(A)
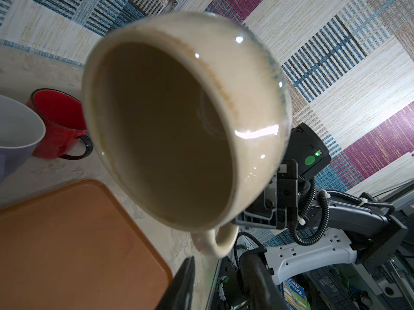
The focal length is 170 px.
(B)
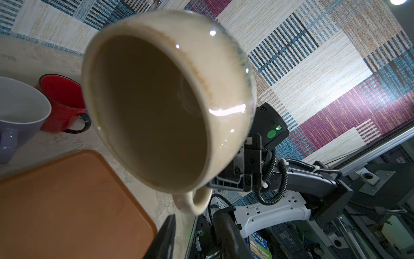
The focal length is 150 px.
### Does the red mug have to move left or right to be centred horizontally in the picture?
Right

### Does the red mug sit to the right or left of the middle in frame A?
Left

